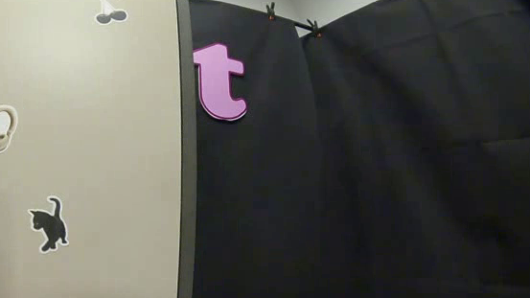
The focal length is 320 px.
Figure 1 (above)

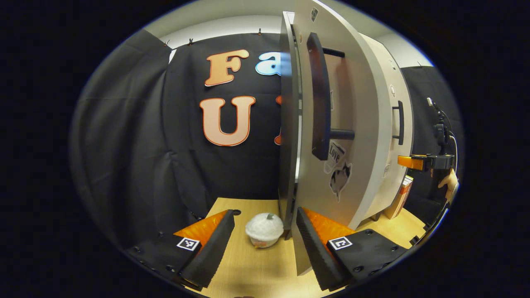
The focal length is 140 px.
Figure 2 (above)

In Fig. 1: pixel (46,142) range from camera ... 22.1 cm.
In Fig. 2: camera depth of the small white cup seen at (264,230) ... 35.4 cm.
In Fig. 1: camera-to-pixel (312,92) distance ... 109.9 cm.
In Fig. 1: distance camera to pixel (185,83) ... 32.5 cm.
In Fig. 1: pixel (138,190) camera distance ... 26.8 cm.
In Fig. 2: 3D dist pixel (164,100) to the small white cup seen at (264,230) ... 89.5 cm.
